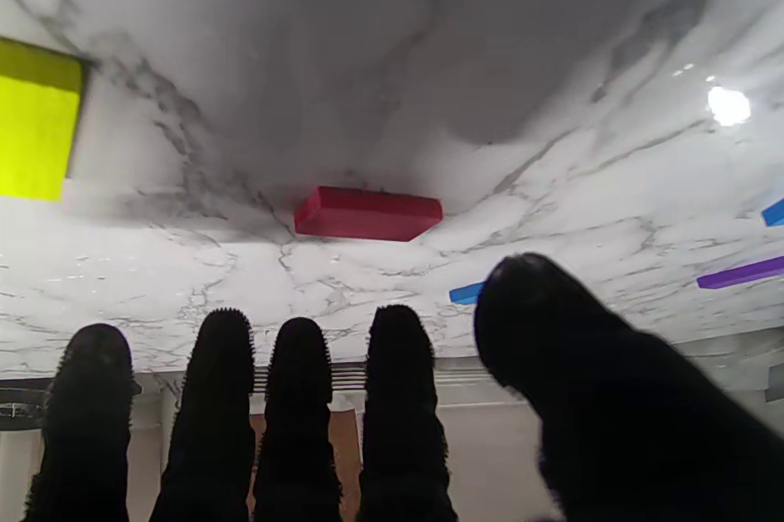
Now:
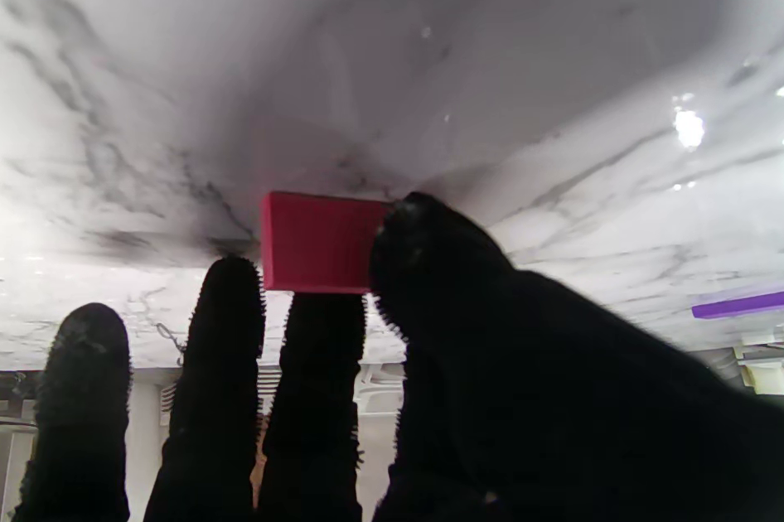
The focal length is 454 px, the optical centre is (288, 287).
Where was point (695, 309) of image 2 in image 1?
[700, 280]
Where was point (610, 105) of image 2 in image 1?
[516, 122]
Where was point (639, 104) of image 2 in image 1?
[536, 120]
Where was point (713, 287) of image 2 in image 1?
[701, 255]
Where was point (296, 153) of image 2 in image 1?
[316, 168]
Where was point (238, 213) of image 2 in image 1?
[277, 213]
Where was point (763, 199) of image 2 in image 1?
[682, 174]
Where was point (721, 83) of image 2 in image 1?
[584, 103]
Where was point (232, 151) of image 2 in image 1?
[274, 170]
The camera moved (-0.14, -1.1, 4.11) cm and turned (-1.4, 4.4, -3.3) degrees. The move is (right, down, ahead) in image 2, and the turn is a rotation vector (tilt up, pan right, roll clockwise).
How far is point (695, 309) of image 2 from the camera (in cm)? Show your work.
In image 1: (700, 280)
Lens distortion: small
With the camera's turn undone = (700, 280) rotated by (1.4, -4.4, 3.3) degrees = (641, 291)
Parallax in x = 641 − 695 = -54 px
Pixels from centre = 641 − 288 = 353 px
Depth = (focal length × move right − pixels from centre × move ahead) ÷ parallax = (454 × (-0.14) − 353 × 4.11) ÷ (-54) = (-63.56 − 1450.83) ÷ (-54) = -1514.39 ÷ (-54) = 28.0 cm
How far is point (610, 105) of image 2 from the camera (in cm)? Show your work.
In image 1: (516, 122)
Lens distortion: small
With the camera's turn undone = (516, 122) rotated by (1.4, -4.4, 3.3) degrees = (485, 128)
Parallax in x = 485 − 610 = -125 px
Pixels from centre = 485 − 288 = 197 px
Depth = (focal length × move right − pixels from centre × move ahead) ÷ parallax = (454 × (-0.14) − 197 × 4.11) ÷ (-125) = (-63.56 − 809.67) ÷ (-125) = -873.23 ÷ (-125) = 7.0 cm
